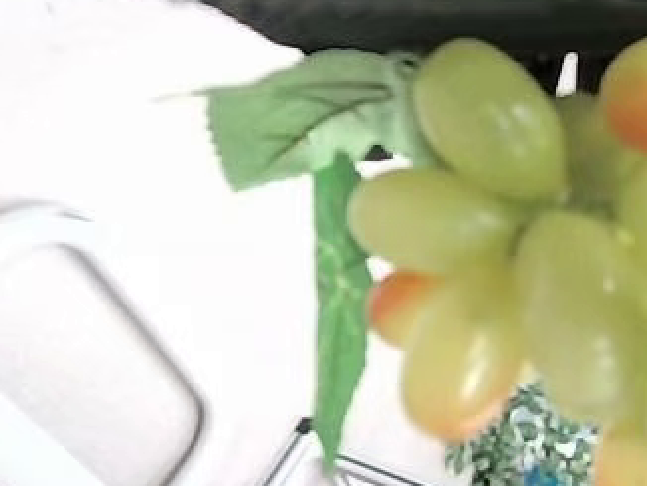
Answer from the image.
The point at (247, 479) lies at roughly 46.5 in from the camera.
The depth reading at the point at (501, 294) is 3.0 in.
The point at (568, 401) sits 2.7 in from the camera.
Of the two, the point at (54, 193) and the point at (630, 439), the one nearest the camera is the point at (630, 439).
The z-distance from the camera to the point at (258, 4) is 2.7 in.
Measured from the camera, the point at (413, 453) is 65.1 in away.
